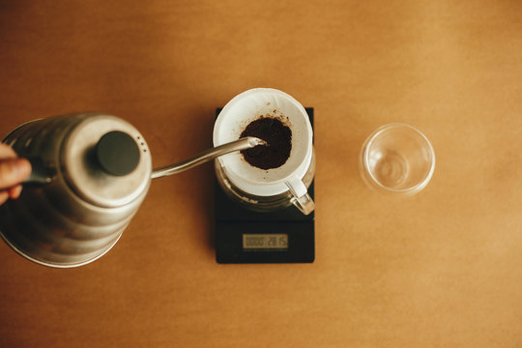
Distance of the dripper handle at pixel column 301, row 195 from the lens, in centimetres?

Maybe 45.9 cm.

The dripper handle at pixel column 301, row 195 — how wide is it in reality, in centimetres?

Roughly 1.9 cm.

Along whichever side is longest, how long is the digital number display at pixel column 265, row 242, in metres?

Roughly 0.054 m.

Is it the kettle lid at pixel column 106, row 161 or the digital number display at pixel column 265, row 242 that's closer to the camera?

The kettle lid.

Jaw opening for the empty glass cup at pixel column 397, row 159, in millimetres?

I'd put it at 89 mm.

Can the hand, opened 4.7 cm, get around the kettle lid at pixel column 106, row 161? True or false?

false

